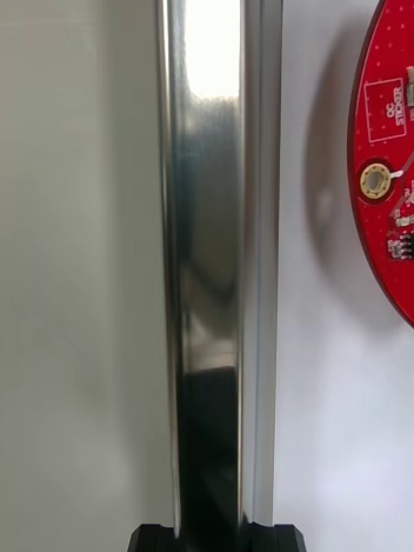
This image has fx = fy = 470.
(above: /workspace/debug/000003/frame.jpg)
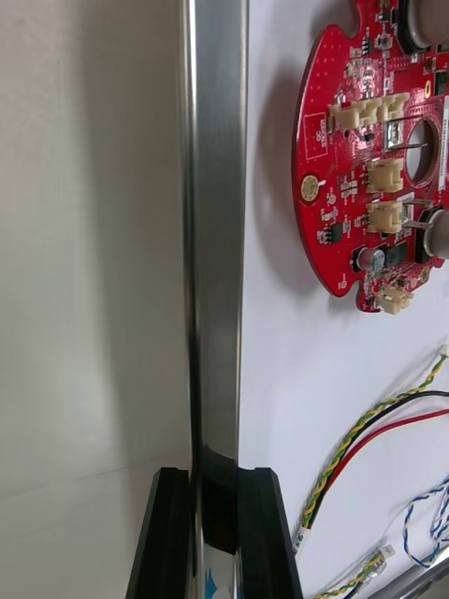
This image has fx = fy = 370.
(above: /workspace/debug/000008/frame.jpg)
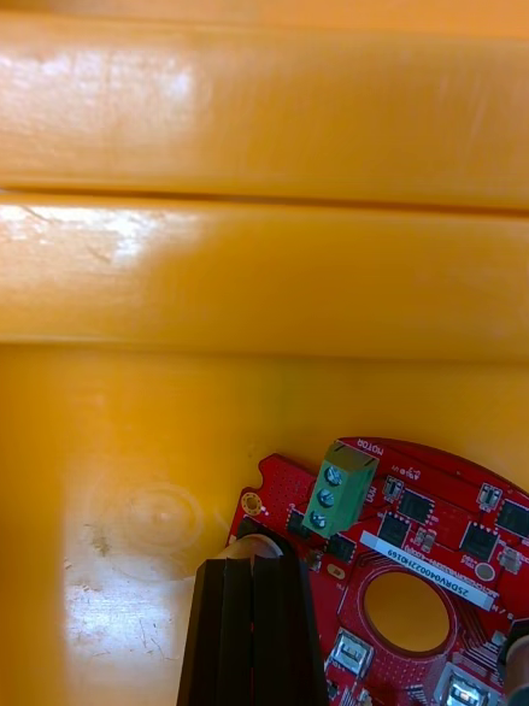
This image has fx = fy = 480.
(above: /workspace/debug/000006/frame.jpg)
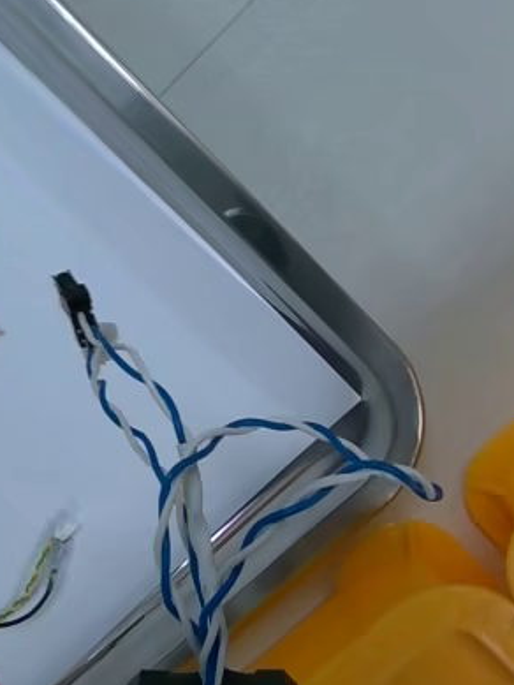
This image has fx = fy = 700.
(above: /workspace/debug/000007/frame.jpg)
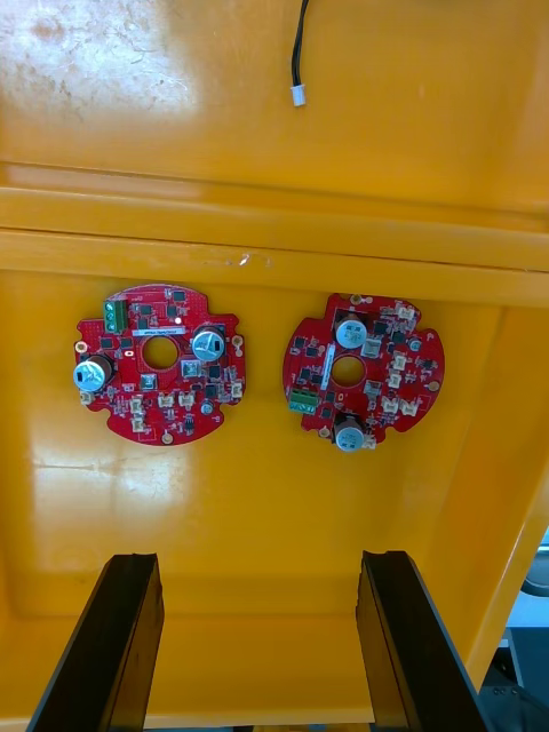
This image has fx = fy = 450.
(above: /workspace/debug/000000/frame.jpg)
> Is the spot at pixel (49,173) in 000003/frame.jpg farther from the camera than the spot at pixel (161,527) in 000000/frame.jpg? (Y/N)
N
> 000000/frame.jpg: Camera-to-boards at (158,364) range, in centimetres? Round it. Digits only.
25
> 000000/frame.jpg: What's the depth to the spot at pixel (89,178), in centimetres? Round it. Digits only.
22
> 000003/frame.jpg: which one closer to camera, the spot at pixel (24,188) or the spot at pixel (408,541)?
spot at pixel (24,188)
